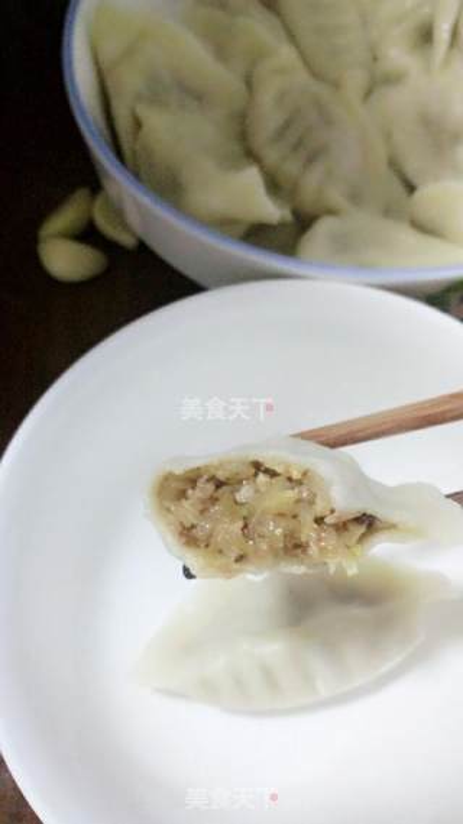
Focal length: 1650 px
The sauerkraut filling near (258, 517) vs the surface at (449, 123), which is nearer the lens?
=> The sauerkraut filling near (258, 517)
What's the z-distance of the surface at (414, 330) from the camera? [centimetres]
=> 38.1 centimeters
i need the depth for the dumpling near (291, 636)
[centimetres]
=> 36.8 centimeters
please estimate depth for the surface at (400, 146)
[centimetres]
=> 40.7 centimeters
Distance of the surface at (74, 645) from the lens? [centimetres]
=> 36.0 centimeters
